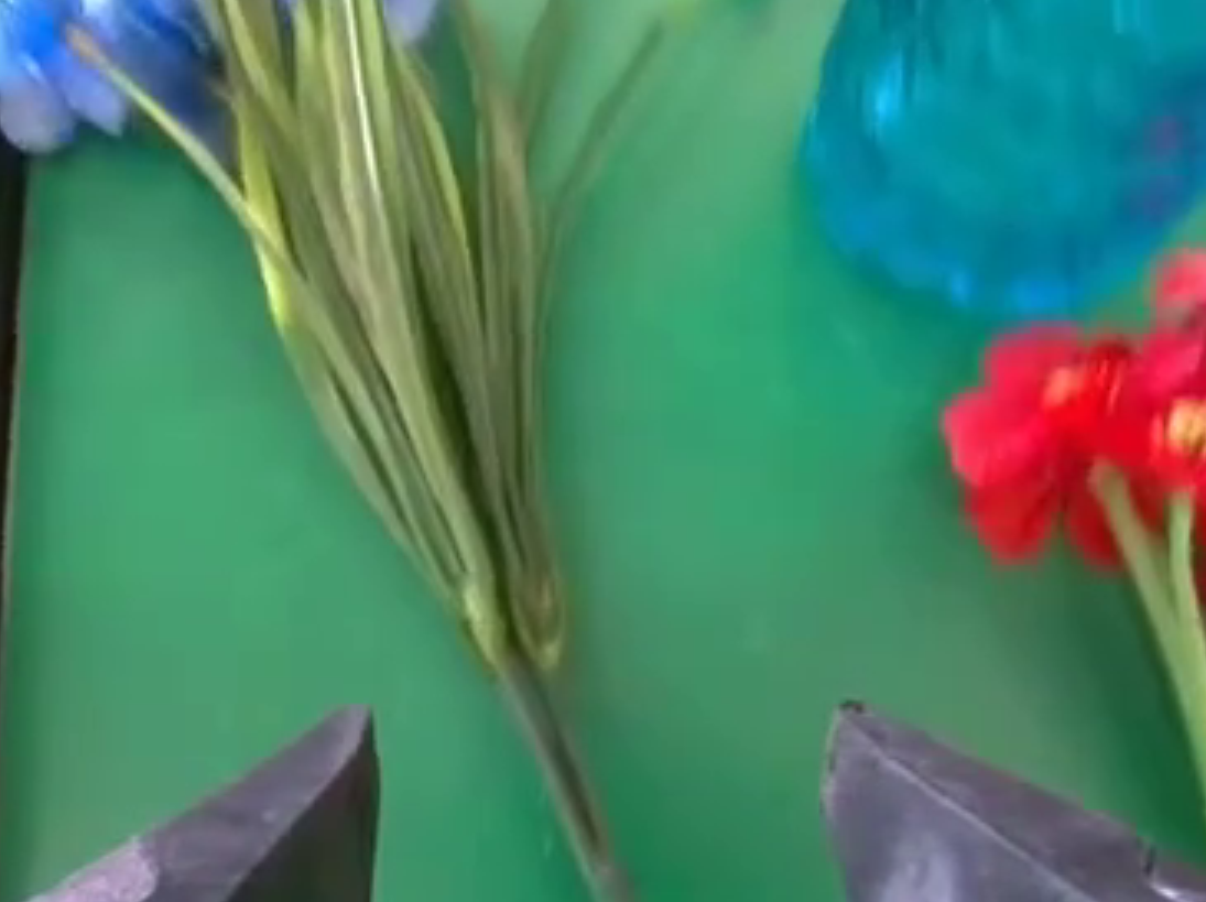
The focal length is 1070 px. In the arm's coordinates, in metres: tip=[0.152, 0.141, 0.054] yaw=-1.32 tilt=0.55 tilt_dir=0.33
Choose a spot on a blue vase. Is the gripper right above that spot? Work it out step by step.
Blue vase: at (1049, 94)
Spot straight below the gripper: (595, 766)
Error right in the image ≈ 0.055 m
Error up in the image ≈ 0.079 m
Image right, in the arm's axes = (cos(yaw), sin(yaw)) = (cos(-1.32), sin(-1.32)) = (0.248, -0.969)
Image up, in the arm's axes = (-sin(yaw), cos(yaw)) = (0.969, 0.248)
Move = error right * image right + error up * image up = 0.055 * (0.248, -0.969) + 0.079 * (0.969, 0.248) = (0.090, -0.034) m
Target = tip + move = (0.152, 0.141) + (0.090, -0.034) = (0.242, 0.107) m
Distance to move = sqrt(0.090^2 + (-0.034)^2) = 0.096 m
Lined up (within 0.02 m)? 0.096 >= 0.02, so no
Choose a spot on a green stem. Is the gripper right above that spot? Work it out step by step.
Green stem: at (527, 688)
Spot straight below the gripper: (595, 766)
Error right in the image ≈ -0.011 m
Error up in the image ≈ 0.012 m
Image right, in the arm's axes = (cos(yaw), sin(yaw)) = (cos(-1.32), sin(-1.32)) = (0.248, -0.969)
Image up, in the arm's axes = (-sin(yaw), cos(yaw)) = (0.969, 0.248)
Move = error right * image right + error up * image up = -0.011 * (0.248, -0.969) + 0.012 * (0.969, 0.248) = (0.009, 0.014) m
Target = tip + move = (0.152, 0.141) + (0.009, 0.014) = (0.161, 0.155) m
Distance to move = sqrt(0.009^2 + 0.014^2) = 0.017 m
Lined up (within 0.02 m)? 0.017 < 0.02, so yes
